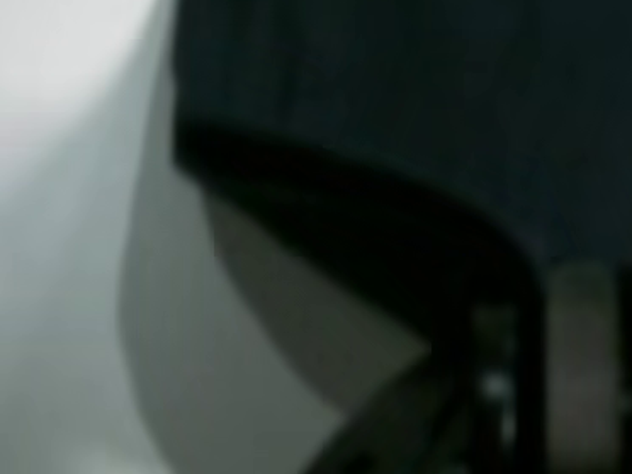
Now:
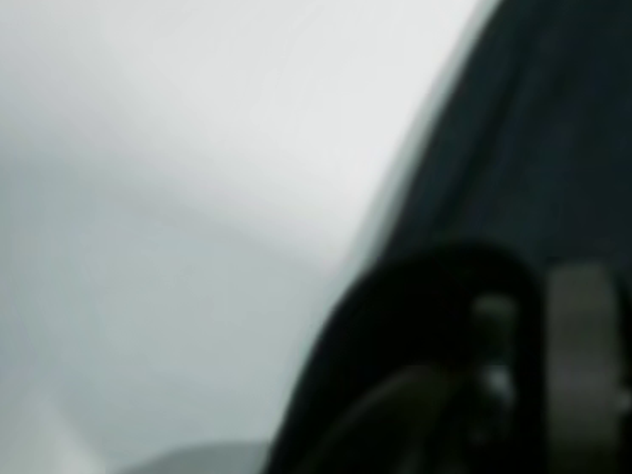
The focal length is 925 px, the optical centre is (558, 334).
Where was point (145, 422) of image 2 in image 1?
out of view
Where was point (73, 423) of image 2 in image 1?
out of view
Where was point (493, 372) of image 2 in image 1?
on the gripper
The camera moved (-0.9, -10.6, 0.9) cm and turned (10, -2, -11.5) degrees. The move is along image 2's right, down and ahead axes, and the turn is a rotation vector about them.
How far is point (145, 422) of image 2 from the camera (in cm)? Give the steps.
Same point in image 1: out of view, so can't triangulate
Depth ≈ 18.4 cm
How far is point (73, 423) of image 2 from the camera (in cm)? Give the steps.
Same point in image 1: out of view, so can't triangulate
Depth ≈ 18.1 cm
